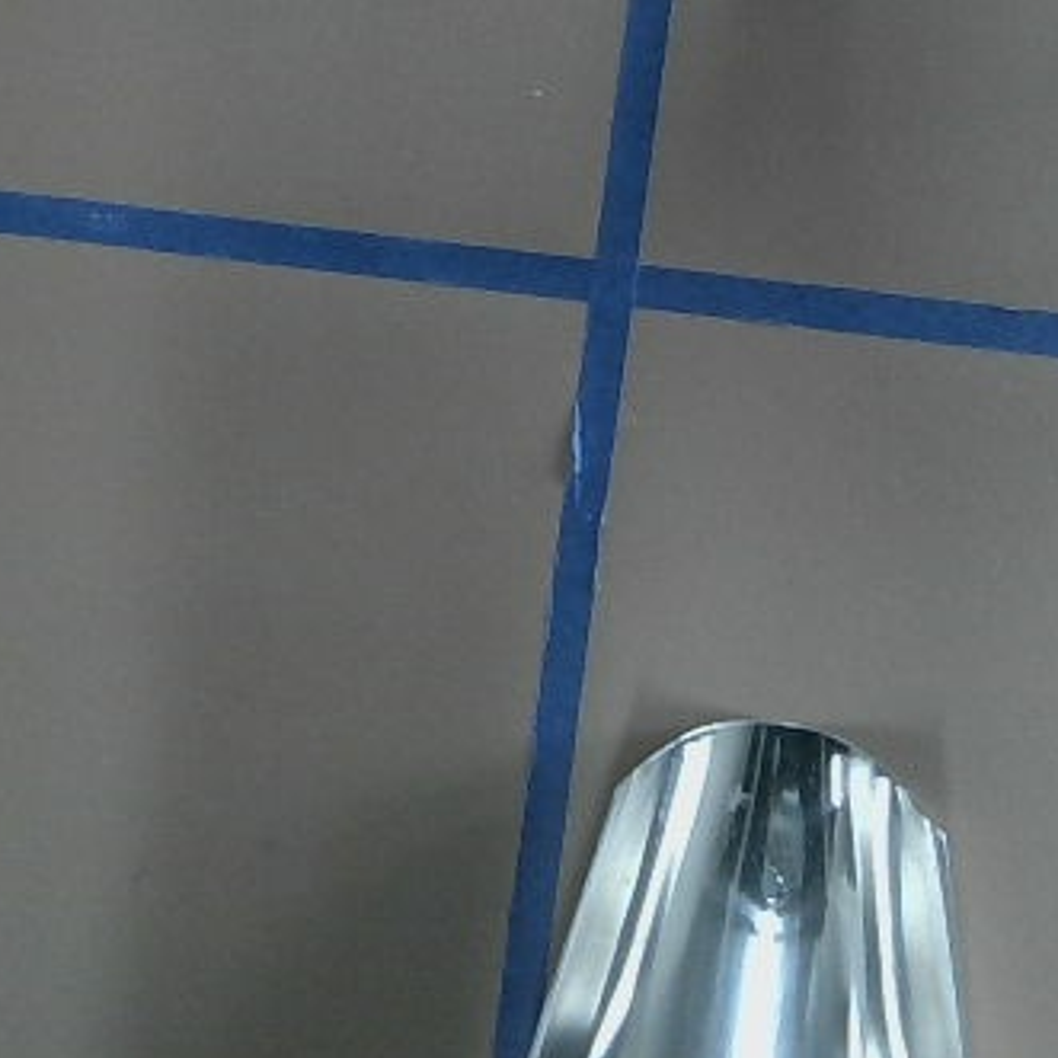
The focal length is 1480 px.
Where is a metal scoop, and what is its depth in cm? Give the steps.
Location: (775, 963)
Opposite edges: (564, 946), (954, 946)
Size in pixels = 954 - 564 = 390 px
Actual size ≈ 8.3 cm
Depth = focal length × actual size / size in pixels = 1480 × 8.3 / 390 = 31.5 cm
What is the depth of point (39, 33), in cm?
35.0
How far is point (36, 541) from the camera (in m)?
0.35
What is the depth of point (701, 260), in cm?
33.6
